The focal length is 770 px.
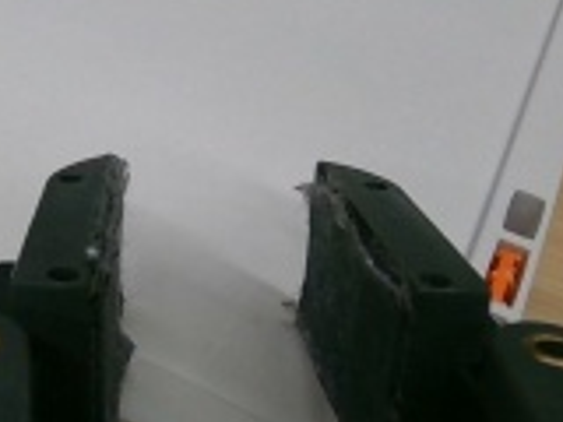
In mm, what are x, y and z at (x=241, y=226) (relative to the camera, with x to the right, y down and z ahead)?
(-6, 2, 114)

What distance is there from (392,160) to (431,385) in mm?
60

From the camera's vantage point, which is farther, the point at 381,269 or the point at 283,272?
the point at 283,272

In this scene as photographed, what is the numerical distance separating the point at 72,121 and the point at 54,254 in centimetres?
6.3

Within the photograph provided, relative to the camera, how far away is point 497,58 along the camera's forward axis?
16.2 centimetres

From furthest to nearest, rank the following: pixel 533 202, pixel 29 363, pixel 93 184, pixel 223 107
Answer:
1. pixel 223 107
2. pixel 533 202
3. pixel 93 184
4. pixel 29 363

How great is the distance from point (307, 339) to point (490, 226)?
0.03 meters

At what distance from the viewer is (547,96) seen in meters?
0.14

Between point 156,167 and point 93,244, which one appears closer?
point 93,244

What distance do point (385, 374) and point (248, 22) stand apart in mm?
106

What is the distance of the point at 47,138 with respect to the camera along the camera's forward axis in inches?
4.96

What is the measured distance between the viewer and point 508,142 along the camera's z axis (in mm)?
135

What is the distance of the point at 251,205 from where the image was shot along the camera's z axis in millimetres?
118

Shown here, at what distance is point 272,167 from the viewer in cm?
12.7

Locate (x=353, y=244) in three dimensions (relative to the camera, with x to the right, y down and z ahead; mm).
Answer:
(8, 4, 87)

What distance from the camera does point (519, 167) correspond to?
0.12 metres

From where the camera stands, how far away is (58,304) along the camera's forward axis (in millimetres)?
69

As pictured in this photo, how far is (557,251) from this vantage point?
1.190 feet

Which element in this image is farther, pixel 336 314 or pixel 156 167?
pixel 156 167

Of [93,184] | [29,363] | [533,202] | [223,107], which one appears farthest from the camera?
[223,107]

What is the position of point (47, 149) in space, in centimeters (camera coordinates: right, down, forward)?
(-3.9, -1.0, 12.4)
